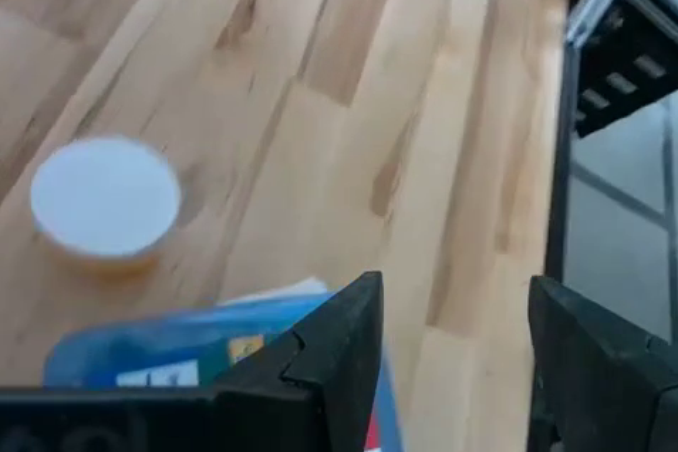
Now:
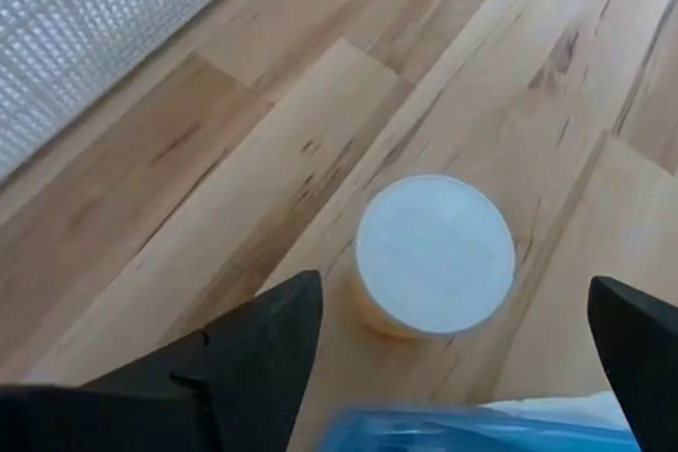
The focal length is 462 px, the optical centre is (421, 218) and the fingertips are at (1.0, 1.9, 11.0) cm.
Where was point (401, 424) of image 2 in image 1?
[132, 331]
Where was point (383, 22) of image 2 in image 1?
out of view
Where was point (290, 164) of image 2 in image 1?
out of view
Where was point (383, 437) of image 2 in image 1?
[117, 342]
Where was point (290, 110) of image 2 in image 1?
out of view
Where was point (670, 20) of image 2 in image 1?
out of view
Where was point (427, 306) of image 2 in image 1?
[107, 232]
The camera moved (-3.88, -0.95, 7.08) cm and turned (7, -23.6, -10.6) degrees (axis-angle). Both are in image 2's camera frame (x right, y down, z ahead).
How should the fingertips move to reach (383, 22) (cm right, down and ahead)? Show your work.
In image 1: out of view, so can't triangulate
Depth by eye ~ 22.8 cm
Right of the camera = (x - centre x) * depth / focal length = (383 - 421) * 22.8 / 462 = -1.9 cm
Down from the camera = (y - centre y) * depth / focal length = (22 - 218) * 22.8 / 462 = -9.7 cm
Offset = (right, down, depth) - fingertips = (-1.9, -9.7, 22.8) - (1.0, 1.9, 11.0) = (-2.9, -11.6, 11.8) cm
Would the fingertips close on that exact spot? no
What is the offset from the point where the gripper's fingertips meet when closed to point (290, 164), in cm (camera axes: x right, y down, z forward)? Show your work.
In image 1: out of view, so can't triangulate
Depth by eye ~ 19.4 cm
Right of the camera = (x - centre x) * depth / focal length = (290 - 421) * 19.4 / 462 = -5.5 cm
Down from the camera = (y - centre y) * depth / focal length = (164 - 218) * 19.4 / 462 = -2.3 cm
Offset = (right, down, depth) - fingertips = (-5.5, -2.3, 19.4) - (1.0, 1.9, 11.0) = (-6.5, -4.2, 8.4) cm
Would the fingertips close on that exact spot? no
